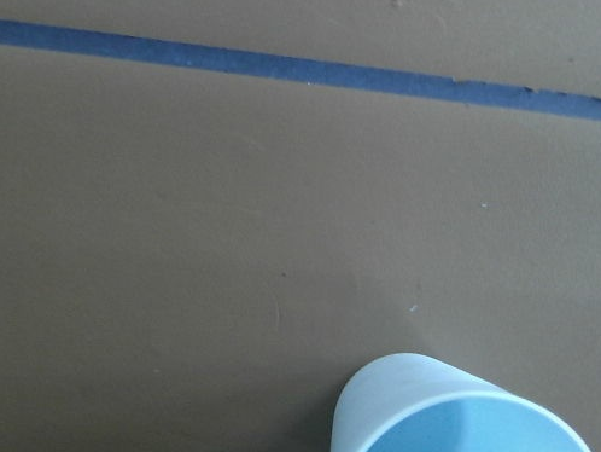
Q1. Please report the distance between the lens and the spot at pixel <400, 282>. Report lengths in centimetres.
A1. 23.1cm

Q2. The spot at pixel <461, 119> is how far from the camera, in centimetres?
A2. 23.1cm

Q3. How far is the spot at pixel <74, 384> from where the picture was taken, in centimetres?
A3. 22.5cm

Q4. i need the depth for the spot at pixel <499, 256>
Report lengths in centimetres.
A4. 23.2cm

Q5. Guess how far the spot at pixel <485, 86> is from the lens. Report lengths in centimetres.
A5. 23.2cm

